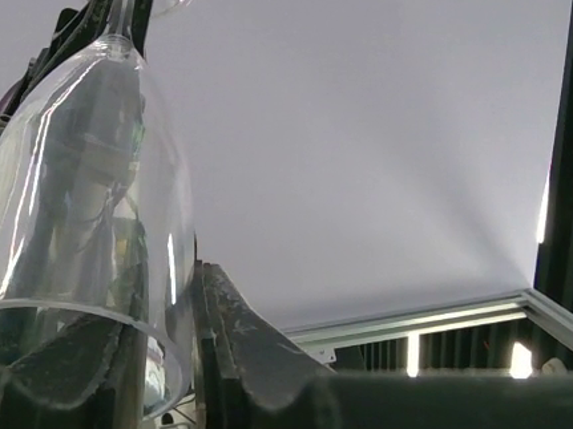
1. From the camera, how far is pixel (233, 36)? (Unit: mm) No need to be exact.
Approx. 716 mm.
2. Pixel (488, 227) is less than 500 mm from camera, true?
No.
3. Give the depth of pixel (350, 186) relative to the camera. (Unit: mm) No need to be exact.
Approx. 828 mm.
4. Along the viewing direction, how far away is pixel (9, 253)? (Unit: mm) No need to be exact.
Approx. 107 mm.
5. How big is the depth gap between pixel (214, 136) and pixel (80, 100)? (Unit: mm) No need to be exact.
Approx. 611 mm.
